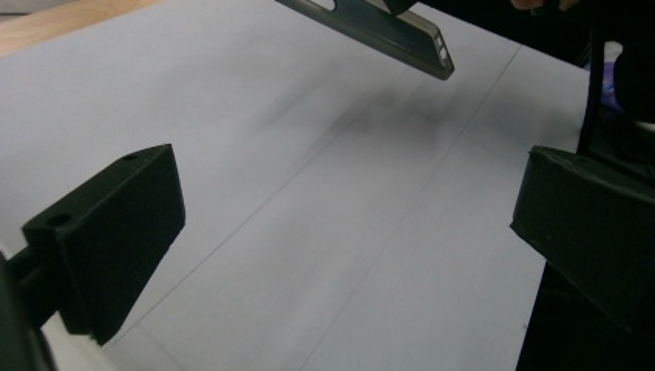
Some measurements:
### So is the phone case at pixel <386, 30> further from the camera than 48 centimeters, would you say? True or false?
False

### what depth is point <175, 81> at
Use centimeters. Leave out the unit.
33.2

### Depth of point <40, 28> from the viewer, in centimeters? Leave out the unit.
38.2

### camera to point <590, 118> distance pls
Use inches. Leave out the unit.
13.9

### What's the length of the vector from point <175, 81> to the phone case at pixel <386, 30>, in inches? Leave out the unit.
8.3

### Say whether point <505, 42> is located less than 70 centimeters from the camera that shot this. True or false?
True

